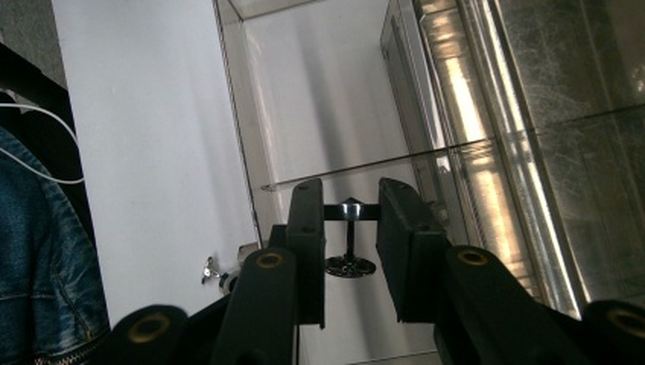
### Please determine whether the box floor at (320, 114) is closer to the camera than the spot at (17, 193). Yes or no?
Yes

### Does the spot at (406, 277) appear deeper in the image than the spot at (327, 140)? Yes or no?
No

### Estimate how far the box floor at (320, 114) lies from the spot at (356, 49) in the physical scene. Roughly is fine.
Around 5 centimeters, point to point.

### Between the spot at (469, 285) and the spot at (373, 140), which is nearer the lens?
Going with the spot at (469, 285).

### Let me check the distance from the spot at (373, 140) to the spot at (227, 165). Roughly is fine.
The distance is about 9 centimeters.

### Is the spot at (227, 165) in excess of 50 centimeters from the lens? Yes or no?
No

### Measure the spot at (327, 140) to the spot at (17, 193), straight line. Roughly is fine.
roughly 26 centimeters

